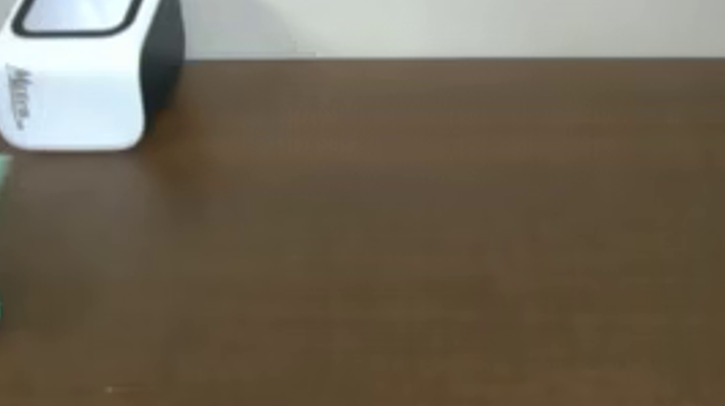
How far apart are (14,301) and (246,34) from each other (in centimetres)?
28.9

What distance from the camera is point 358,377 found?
0.360 m

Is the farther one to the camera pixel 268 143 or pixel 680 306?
pixel 268 143

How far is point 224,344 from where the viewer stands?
1.260 feet

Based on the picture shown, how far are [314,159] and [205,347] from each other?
0.539 feet

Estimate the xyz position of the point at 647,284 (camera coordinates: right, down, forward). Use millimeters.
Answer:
(130, 37, 395)

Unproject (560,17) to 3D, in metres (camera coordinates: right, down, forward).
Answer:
(0.141, -0.131, 0.611)

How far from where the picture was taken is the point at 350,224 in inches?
17.93

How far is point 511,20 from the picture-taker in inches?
24.23

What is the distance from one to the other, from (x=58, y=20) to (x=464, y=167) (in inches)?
10.14

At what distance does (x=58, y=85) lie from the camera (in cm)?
52.2

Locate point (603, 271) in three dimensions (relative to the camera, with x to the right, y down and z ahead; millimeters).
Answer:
(113, 32, 405)

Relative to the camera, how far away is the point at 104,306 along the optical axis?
41.3cm

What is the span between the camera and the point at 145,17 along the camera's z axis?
536 millimetres

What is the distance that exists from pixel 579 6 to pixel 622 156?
154 mm

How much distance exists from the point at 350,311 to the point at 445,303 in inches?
1.67

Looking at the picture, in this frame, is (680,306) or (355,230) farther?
(355,230)

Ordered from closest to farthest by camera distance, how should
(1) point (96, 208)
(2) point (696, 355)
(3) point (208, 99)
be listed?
(2) point (696, 355) → (1) point (96, 208) → (3) point (208, 99)

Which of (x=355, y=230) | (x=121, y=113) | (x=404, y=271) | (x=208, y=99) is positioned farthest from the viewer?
(x=208, y=99)

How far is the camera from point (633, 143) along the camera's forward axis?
509 mm

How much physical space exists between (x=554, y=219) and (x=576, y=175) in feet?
0.156

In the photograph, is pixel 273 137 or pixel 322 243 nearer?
pixel 322 243

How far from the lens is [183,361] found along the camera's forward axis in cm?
37.8
